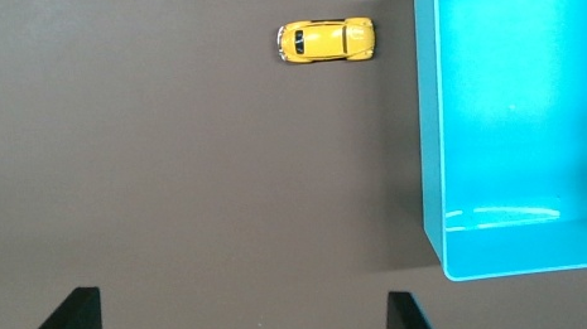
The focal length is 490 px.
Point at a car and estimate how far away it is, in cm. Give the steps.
Position in the image: (307, 42)
Endpoints: (278, 42), (374, 38)
Apparent size = √((374 − 278)² + (42 − 38)²) = 96 px
Real size ≈ 11.0 cm
Depth = focal length × real size / apparent size = 490 × 11.0 / 96 = 56.1 cm
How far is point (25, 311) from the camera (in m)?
0.638
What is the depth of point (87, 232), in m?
0.622
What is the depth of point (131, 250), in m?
0.626
